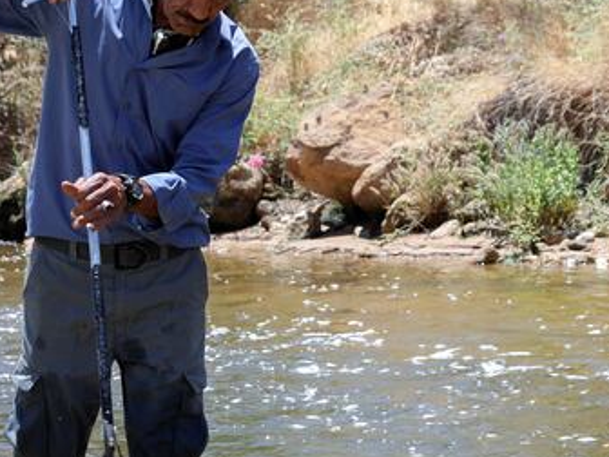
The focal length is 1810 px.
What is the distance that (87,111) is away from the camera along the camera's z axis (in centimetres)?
422

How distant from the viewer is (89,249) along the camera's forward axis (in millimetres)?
4165

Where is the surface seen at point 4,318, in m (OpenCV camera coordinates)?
(-1.72, 0.51, 10.36)

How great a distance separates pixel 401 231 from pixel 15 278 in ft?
9.24

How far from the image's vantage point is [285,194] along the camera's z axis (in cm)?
1440

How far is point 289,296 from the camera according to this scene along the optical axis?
1090 cm

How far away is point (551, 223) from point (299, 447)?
5.77m

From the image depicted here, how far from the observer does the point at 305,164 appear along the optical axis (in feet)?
44.6

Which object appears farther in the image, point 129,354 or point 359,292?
point 359,292

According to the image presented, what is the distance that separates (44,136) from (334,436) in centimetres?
311

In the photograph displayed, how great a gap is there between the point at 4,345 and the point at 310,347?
1.64 meters

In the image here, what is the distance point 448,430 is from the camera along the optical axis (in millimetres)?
7151

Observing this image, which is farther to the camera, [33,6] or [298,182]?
[298,182]

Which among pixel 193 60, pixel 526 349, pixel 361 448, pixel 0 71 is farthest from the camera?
pixel 0 71

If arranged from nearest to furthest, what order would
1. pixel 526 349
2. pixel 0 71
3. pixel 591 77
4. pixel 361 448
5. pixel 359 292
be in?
1. pixel 361 448
2. pixel 526 349
3. pixel 359 292
4. pixel 591 77
5. pixel 0 71

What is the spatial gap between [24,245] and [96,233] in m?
9.98

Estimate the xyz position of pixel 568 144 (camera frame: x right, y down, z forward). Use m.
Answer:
(1.86, -0.59, 12.68)

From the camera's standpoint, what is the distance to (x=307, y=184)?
540 inches

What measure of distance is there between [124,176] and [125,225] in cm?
11

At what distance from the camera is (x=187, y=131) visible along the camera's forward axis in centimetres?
426

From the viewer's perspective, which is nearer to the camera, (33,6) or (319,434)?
(33,6)

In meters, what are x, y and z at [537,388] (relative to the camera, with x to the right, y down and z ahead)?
(1.02, 0.70, 7.87)

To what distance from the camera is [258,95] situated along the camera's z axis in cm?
1490
